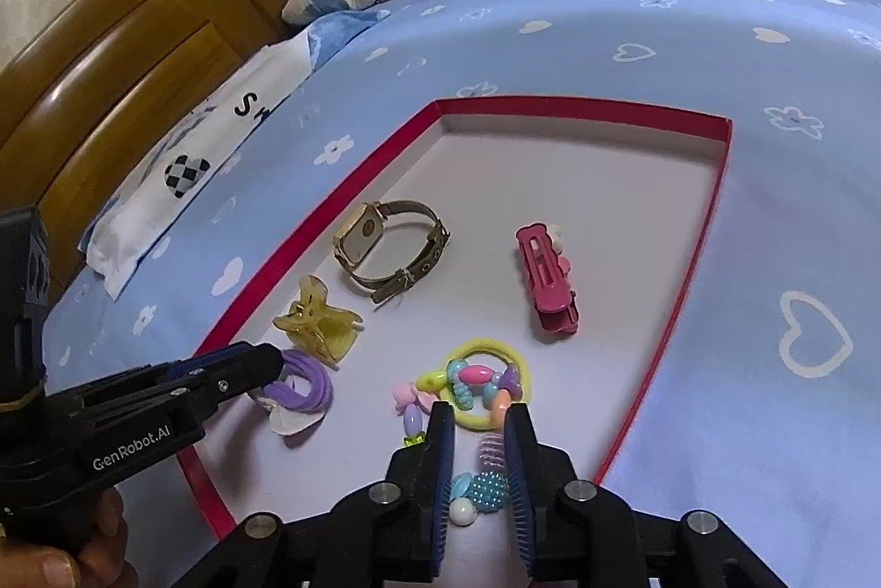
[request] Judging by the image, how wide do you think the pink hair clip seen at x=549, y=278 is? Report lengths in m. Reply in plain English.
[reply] To fit around the pink hair clip seen at x=549, y=278, the fingers should spread 0.018 metres.
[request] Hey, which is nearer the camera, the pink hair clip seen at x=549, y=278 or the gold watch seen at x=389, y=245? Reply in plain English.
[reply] Between the pink hair clip seen at x=549, y=278 and the gold watch seen at x=389, y=245, the one more in the foreground is the pink hair clip.
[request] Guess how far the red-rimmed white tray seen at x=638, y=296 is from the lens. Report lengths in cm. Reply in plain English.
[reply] The red-rimmed white tray seen at x=638, y=296 lies at roughly 15.6 centimetres from the camera.
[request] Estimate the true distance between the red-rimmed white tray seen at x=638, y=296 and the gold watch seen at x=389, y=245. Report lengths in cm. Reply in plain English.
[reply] As the crow flies, the red-rimmed white tray seen at x=638, y=296 to the gold watch seen at x=389, y=245 is 14.2 centimetres.
